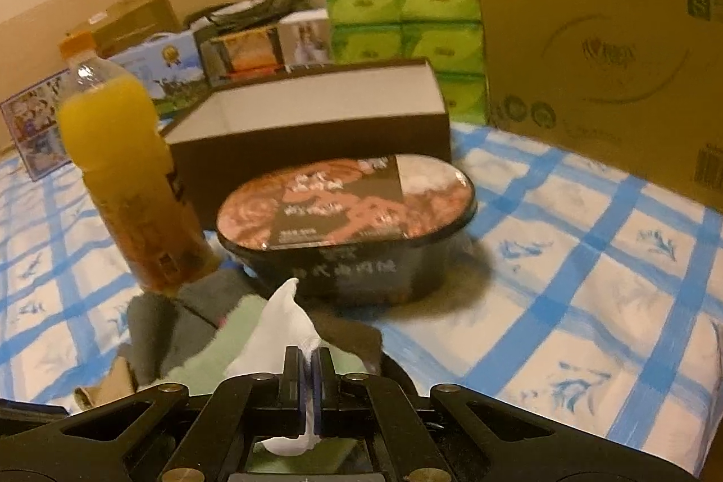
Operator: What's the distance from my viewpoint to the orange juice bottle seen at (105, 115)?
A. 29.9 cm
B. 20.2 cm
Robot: A
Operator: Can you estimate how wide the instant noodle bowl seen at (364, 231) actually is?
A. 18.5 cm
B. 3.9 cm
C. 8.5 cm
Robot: A
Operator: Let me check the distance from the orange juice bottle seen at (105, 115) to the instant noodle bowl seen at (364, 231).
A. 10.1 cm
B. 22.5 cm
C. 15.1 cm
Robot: B
